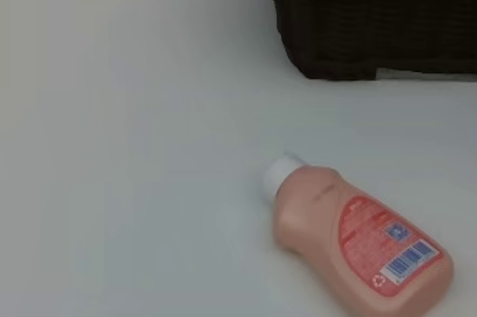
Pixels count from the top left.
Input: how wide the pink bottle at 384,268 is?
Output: Around 47 mm
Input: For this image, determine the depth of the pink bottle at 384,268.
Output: Around 407 mm
